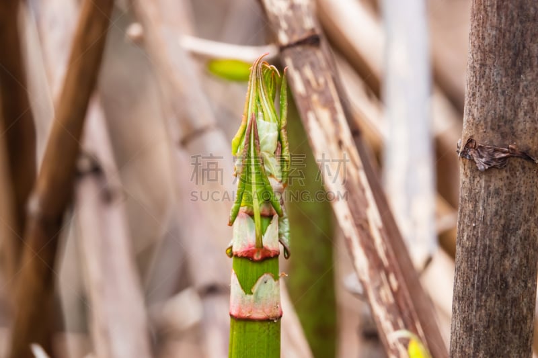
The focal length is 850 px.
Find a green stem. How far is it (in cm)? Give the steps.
Location: (253, 329)
Edges: (253, 262), (255, 357)
Size in pixels = √((255 - 253)² + (357 - 262)²) = 95 px
Actual size ≈ 2.6 cm
Distance = focal length · actual size / size in pixels = 850 · 2.6 / 95 = 23.3 cm
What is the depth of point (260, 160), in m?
0.23
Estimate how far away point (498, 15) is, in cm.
21.7
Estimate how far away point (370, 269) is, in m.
0.28
